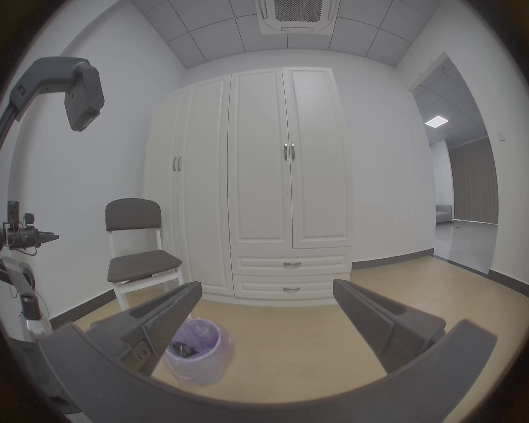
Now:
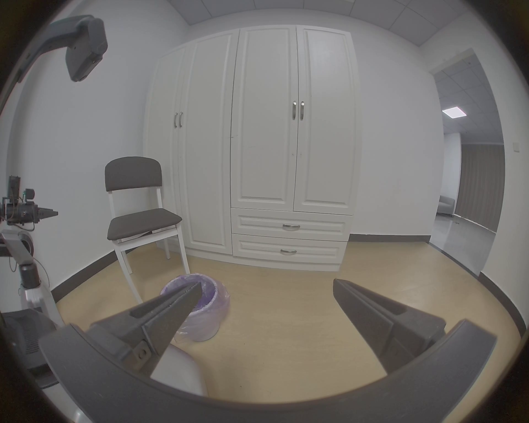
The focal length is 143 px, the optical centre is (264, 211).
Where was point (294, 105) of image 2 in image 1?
[285, 146]
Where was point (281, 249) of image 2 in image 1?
[284, 287]
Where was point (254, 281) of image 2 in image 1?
[258, 322]
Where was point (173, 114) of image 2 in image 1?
[172, 158]
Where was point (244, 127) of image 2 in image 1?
[240, 170]
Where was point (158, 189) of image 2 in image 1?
[157, 231]
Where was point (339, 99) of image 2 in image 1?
[326, 136]
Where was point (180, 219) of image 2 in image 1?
[180, 262]
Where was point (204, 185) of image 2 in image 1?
[203, 227]
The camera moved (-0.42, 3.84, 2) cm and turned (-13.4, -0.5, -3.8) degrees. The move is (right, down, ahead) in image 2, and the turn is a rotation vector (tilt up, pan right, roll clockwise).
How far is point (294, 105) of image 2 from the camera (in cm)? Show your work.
Same point in image 1: (285, 146)
Lens distortion: too large to triangulate
Depth by eye ≈ 69.7 cm
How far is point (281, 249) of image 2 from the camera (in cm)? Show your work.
Same point in image 1: (284, 287)
Lens distortion: too large to triangulate
Depth by eye ≈ 94.9 cm
